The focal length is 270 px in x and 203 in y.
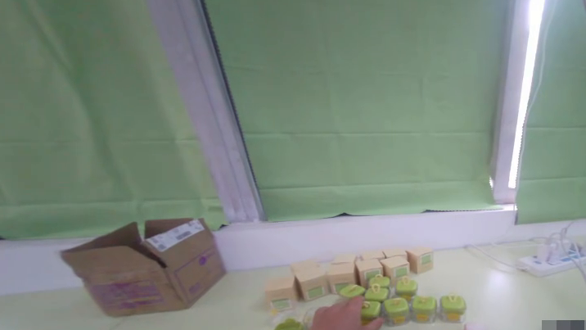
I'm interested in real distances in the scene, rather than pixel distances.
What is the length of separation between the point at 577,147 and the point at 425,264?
0.619 metres

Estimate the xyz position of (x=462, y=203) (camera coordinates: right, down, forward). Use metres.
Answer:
(0.490, 0.133, 0.700)

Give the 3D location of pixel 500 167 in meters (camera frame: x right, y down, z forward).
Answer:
(0.605, -0.022, 0.687)

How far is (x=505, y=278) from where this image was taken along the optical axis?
0.430 m

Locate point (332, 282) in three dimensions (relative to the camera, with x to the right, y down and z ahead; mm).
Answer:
(63, 320, 531)

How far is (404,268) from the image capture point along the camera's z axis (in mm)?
497

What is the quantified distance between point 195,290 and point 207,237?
16.4 cm

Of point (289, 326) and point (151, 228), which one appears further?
point (151, 228)

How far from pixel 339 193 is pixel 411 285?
409mm

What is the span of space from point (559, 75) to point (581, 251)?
59.5cm

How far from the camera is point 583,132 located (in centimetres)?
56.0

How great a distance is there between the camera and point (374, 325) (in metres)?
0.352

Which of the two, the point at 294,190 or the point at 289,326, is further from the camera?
the point at 294,190

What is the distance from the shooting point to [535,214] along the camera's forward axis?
0.574 m

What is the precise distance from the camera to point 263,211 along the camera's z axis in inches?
32.69

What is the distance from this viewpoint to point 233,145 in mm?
814

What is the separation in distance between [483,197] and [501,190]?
69 millimetres

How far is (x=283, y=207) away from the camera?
0.811m

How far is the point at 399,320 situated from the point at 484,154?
2.196 ft

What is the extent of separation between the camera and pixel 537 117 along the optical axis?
1.928 feet
